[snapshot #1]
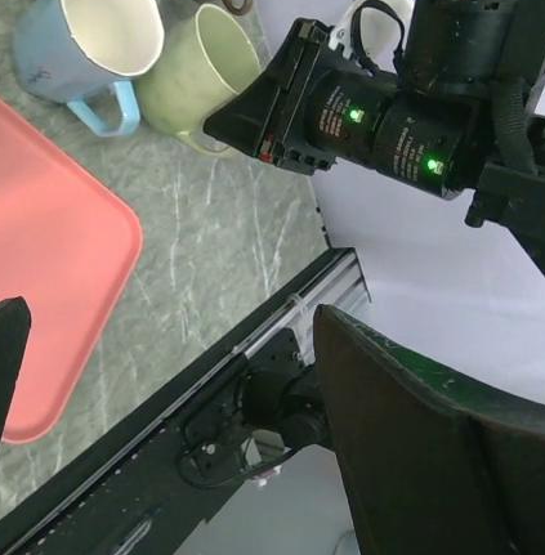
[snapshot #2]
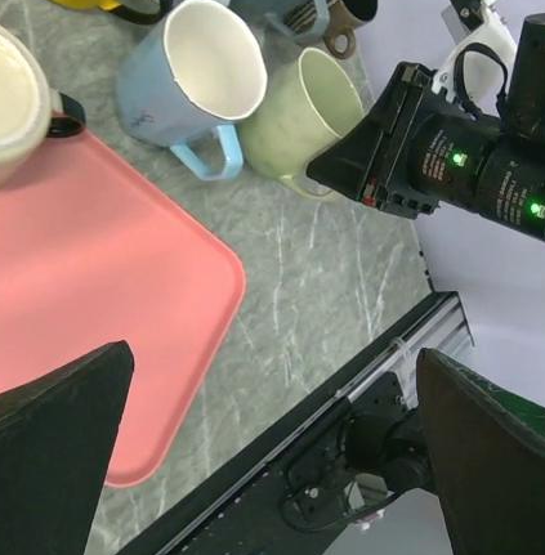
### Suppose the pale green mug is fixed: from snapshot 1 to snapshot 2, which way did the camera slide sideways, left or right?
left

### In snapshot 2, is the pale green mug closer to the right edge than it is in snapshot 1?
yes

